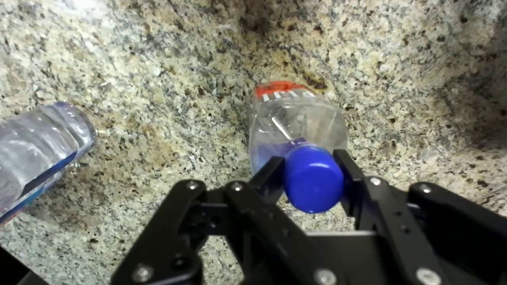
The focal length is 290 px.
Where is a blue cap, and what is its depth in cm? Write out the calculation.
Position in the image: (314, 174)
Endpoints: (311, 212), (315, 146)
Size in the image = sqrt((315 - 311)^2 + (212 - 146)^2) = 66 px
Real size: about 3.3 cm
Depth = focal length * real size / size in the image = 290 * 3.3 / 66 = 14.5 cm
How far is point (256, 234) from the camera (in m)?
0.10
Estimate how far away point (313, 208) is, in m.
0.14
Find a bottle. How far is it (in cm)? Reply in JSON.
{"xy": [48, 135], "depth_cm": 28.0}
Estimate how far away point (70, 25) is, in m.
0.31
